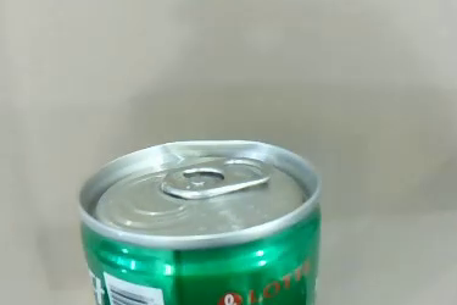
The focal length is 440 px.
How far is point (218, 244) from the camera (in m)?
0.074
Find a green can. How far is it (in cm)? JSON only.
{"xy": [201, 228], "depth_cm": 7.8}
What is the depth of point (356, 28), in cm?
13.8
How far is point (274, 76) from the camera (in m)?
0.144
